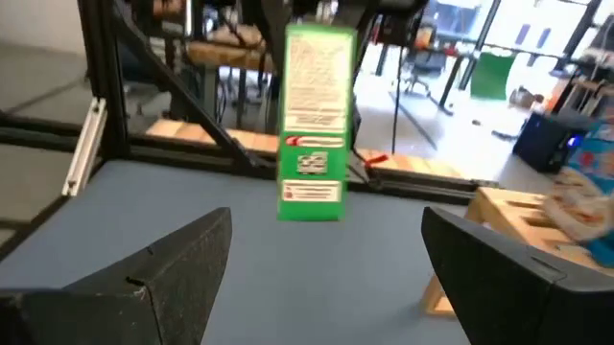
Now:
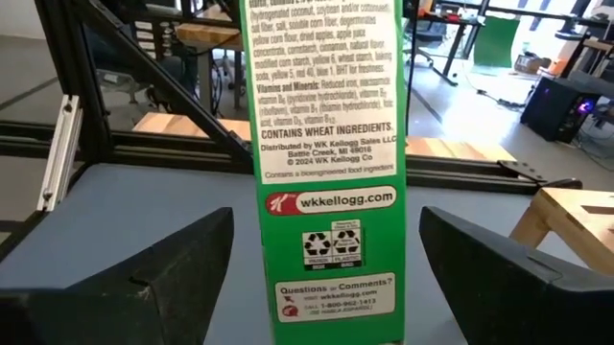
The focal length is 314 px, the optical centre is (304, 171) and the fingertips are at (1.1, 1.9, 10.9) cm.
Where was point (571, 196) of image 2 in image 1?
[499, 195]
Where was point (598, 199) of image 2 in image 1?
[522, 198]
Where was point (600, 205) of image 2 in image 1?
[521, 202]
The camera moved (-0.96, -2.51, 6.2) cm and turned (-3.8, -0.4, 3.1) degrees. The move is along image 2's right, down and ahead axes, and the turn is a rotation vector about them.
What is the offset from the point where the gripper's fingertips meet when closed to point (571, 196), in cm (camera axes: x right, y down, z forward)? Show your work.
Match in image 1: (499, 195)
Lens distortion: small
With the camera's turn undone = (499, 195) rotated by (3.8, 0.4, -3.1) degrees = (502, 164)
Shift in x = 502 − 571 = -69 px
Pixels from centre = 502 − 304 = 198 px
Depth = (focal length × move right − pixels from centre × move ahead) ÷ shift = (314 × (-0.96) − 198 × 6.2) ÷ (-69) = (-301.44 − 1227.6) ÷ (-69) = -1529.04 ÷ (-69) = 22.2 cm
Right of the camera ≈ 19.2 cm
Down from the camera ≈ 1.8 cm
Offset = (right, down, depth) − fingertips = (19.2, 1.8, 22.2) − (1.1, 1.9, 10.9) = (18.1, -0.1, 11.3) cm
Is that point where the fingertips would close? no
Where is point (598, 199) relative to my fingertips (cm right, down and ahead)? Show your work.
Match in image 1: (522, 198)
Lens distortion: small
With the camera's turn undone = (522, 198) rotated by (3.8, 0.4, -3.1) degrees = (525, 165)
Shift in x = 525 − 598 = -73 px
Pixels from centre = 525 − 304 = 221 px
Depth = (focal length × move right − pixels from centre × move ahead) ÷ shift = (314 × (-0.96) − 221 × 6.2) ÷ (-73) = (-301.44 − 1370.2) ÷ (-73) = -1671.64 ÷ (-73) = 22.9 cm
Right of the camera ≈ 21.8 cm
Down from the camera ≈ 2.1 cm
Offset = (right, down, depth) − fingertips = (21.8, 2.1, 22.9) − (1.1, 1.9, 10.9) = (20.7, 0.2, 12.0) cm
Is that point where the fingertips would close? no
